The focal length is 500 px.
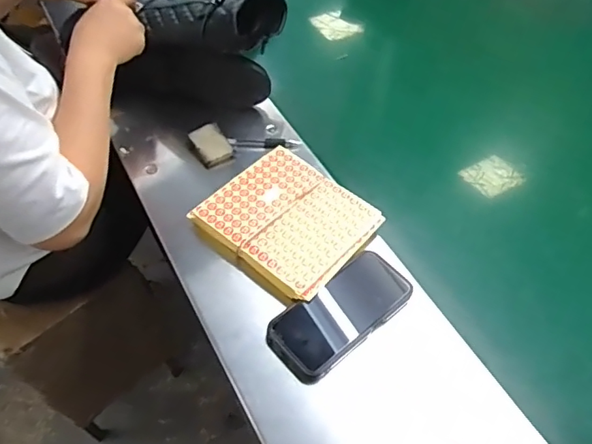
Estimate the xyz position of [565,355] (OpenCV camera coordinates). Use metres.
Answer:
(0.308, 0.152, 0.558)

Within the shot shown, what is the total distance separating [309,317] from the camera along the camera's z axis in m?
0.54

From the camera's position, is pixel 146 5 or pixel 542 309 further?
pixel 146 5

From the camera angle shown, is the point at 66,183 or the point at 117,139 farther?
the point at 117,139

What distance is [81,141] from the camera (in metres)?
0.61

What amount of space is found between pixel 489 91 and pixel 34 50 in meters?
1.26

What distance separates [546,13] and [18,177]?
133.8 centimetres

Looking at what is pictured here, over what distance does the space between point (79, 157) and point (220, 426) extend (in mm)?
817

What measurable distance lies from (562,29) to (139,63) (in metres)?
1.13

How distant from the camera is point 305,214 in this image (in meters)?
0.62

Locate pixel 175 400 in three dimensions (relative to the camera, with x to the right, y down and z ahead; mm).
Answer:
(-293, 437, 1242)

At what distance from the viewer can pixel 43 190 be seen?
533 mm

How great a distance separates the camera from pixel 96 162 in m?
0.62

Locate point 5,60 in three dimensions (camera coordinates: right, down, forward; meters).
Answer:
(-0.282, -0.157, 0.508)

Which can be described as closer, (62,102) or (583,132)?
(62,102)

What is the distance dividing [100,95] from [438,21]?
1195mm

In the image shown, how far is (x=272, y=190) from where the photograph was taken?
0.65 metres

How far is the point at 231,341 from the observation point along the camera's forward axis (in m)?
0.54

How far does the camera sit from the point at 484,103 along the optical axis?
5.013ft

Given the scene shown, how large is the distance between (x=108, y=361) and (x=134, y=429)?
0.33 meters

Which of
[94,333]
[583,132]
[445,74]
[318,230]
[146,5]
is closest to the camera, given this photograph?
[318,230]

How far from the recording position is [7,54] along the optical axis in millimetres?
515

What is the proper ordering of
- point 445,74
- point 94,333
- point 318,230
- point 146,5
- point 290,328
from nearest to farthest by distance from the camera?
point 290,328, point 318,230, point 146,5, point 94,333, point 445,74
